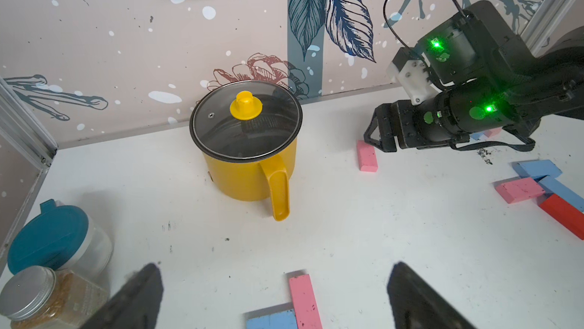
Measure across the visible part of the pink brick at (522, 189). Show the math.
Physical span: about 6.5 cm
Edges: (501, 195), (538, 185)
Span in pixels = sqrt((538 - 501)^2 + (195 - 185)^2) = 38 px
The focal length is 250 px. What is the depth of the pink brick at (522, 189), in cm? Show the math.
Depth = focal length * physical span / span in pixels = 250 * 6.5 / 38 = 42.8 cm
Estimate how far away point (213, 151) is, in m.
0.340
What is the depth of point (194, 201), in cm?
42.8
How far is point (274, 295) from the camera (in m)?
0.333
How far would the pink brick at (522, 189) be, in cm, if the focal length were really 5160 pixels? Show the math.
Depth = focal length * physical span / span in pixels = 5160 * 6.5 / 38 = 882.6 cm
